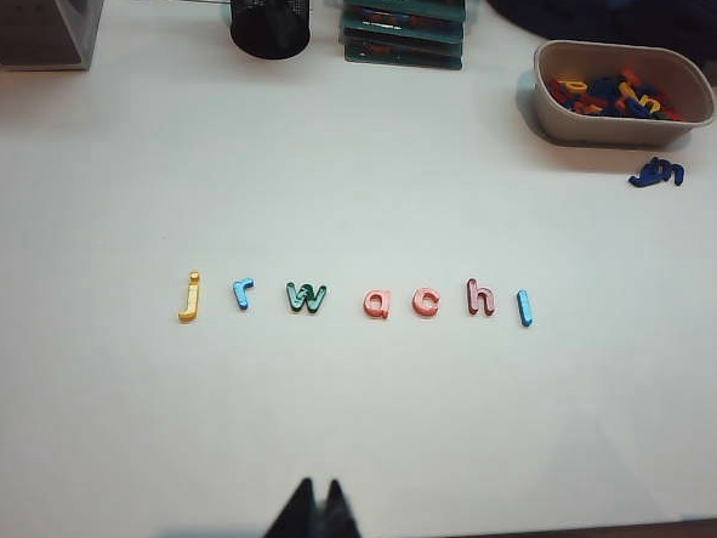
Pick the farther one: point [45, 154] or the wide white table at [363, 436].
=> point [45, 154]
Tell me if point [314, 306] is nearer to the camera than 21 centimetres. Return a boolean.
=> false
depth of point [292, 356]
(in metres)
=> 0.420 metres
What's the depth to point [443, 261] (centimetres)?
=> 47.9 centimetres
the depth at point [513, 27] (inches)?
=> 25.8 inches
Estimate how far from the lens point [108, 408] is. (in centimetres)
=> 38.8 centimetres
